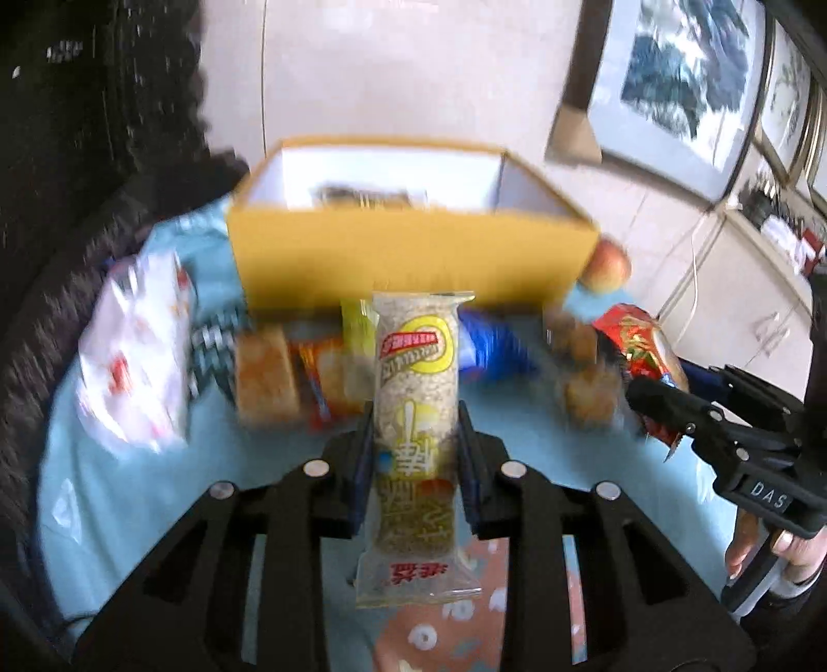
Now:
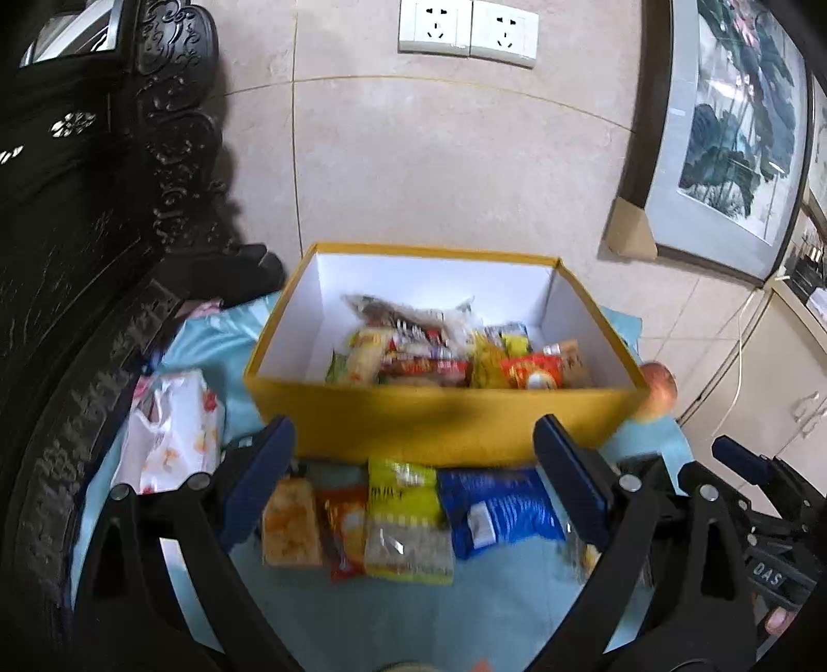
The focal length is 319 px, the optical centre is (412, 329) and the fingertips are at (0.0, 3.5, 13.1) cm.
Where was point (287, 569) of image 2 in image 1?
[265, 426]
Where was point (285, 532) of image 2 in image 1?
[260, 383]
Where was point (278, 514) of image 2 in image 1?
[252, 364]
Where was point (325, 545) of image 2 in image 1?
[302, 393]
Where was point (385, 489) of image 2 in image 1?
[359, 325]
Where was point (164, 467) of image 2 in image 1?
[136, 335]
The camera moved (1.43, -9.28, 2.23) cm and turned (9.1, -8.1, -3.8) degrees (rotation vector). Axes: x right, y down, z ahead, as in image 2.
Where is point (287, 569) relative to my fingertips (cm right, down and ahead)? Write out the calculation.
Same point in image 1: (265, 426)
Lens distortion: too large to triangulate
Depth by eye ≈ 19.2 cm
Right of the camera ≈ -10.3 cm
Down from the camera ≈ 19.8 cm
From the fingertips = (right, down, depth) - fingertips = (-10.3, 19.8, 19.2) - (0.0, 3.5, 13.1) = (-10.3, 16.3, 6.1) cm
Would the fingertips close on that exact spot? no
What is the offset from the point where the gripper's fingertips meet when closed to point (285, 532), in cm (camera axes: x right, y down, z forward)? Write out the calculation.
Same point in image 1: (260, 383)
Lens distortion: too large to triangulate
Depth by eye ≈ 19.6 cm
Right of the camera ≈ -9.9 cm
Down from the camera ≈ 15.8 cm
From the fingertips = (right, down, depth) - fingertips = (-9.9, 15.8, 19.6) - (0.0, 3.5, 13.1) = (-9.9, 12.3, 6.5) cm
Would the fingertips close on that exact spot? no
